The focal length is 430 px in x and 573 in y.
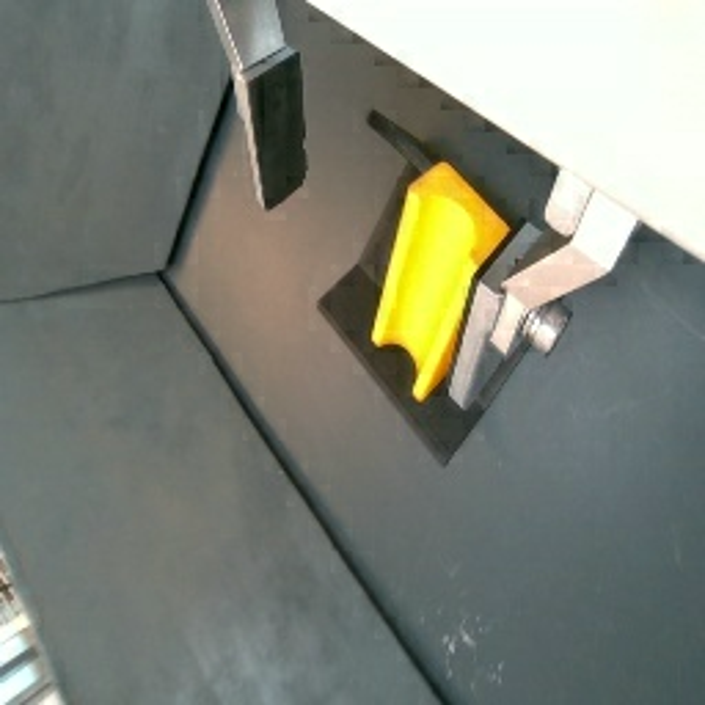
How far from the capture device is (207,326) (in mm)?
412

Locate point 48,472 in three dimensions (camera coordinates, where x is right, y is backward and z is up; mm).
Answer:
(-256, -368, -78)

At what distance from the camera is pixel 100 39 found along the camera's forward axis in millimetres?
338

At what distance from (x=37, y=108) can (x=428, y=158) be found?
0.34 m

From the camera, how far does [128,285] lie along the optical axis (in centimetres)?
43.0

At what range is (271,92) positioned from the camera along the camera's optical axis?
142 mm

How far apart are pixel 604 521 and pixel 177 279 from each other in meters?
0.39

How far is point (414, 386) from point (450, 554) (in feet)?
0.33

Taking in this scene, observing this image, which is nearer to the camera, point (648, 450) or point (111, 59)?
point (648, 450)

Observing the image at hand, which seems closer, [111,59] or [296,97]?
[296,97]

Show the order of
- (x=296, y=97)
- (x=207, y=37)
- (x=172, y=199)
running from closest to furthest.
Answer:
(x=296, y=97), (x=207, y=37), (x=172, y=199)

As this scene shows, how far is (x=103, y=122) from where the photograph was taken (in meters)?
0.36

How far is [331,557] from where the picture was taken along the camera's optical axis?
344 millimetres

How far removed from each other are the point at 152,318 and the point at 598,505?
388mm

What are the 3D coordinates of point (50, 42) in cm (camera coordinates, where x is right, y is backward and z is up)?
(-23.3, -33.8, 18.4)

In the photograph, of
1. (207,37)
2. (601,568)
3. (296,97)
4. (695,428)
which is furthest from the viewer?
(207,37)

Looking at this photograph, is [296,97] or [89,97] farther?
[89,97]

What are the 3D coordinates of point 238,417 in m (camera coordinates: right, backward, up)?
(-0.095, -0.384, -0.043)

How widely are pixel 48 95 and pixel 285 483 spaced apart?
0.31m

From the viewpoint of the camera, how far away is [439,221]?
21.7 centimetres

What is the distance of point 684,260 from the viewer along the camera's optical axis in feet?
0.74

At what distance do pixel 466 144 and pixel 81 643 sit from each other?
39.0 centimetres

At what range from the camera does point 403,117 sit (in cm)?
29.5
